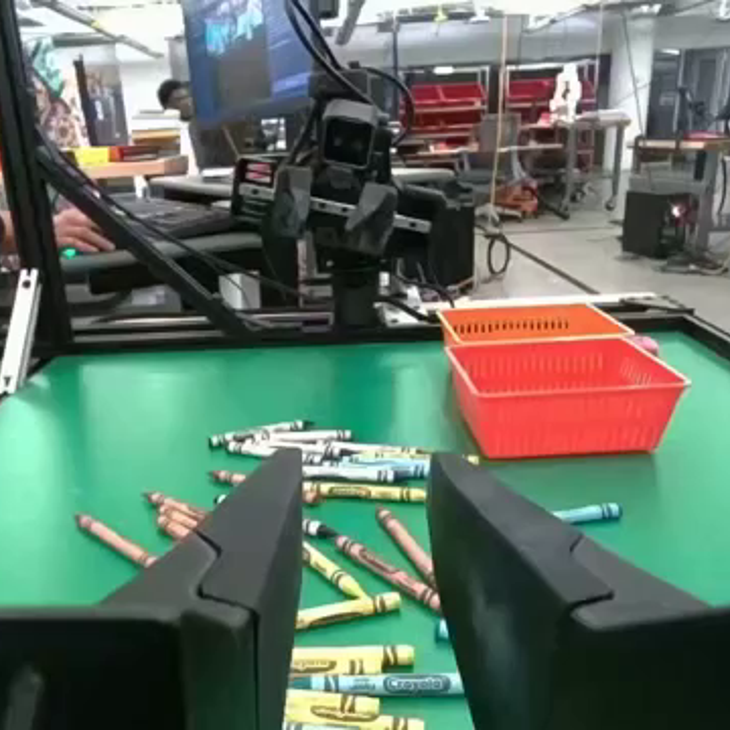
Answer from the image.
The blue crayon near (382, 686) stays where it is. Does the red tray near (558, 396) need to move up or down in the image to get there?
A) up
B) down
B) down
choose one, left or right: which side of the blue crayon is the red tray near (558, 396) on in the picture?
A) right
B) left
A) right
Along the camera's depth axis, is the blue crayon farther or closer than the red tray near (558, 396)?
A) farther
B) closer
B) closer
